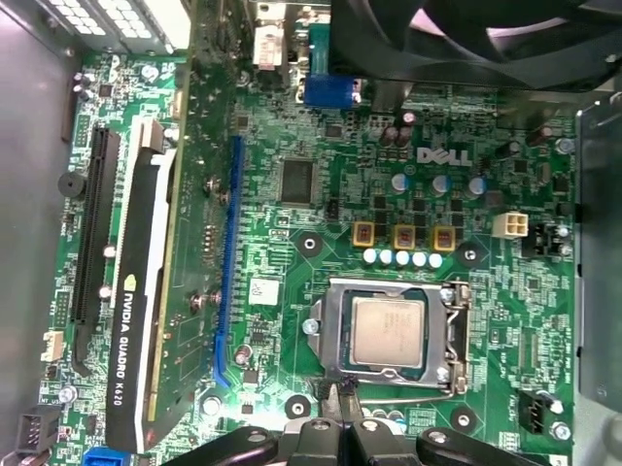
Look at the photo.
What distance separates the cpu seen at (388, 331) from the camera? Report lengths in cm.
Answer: 17.2 cm.
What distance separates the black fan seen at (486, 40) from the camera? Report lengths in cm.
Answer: 12.3 cm.
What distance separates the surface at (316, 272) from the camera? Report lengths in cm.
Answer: 18.0 cm.
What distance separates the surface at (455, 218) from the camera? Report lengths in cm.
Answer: 18.2 cm.
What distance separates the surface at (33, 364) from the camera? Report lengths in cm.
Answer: 17.4 cm.
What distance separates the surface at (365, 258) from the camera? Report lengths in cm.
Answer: 17.3 cm.
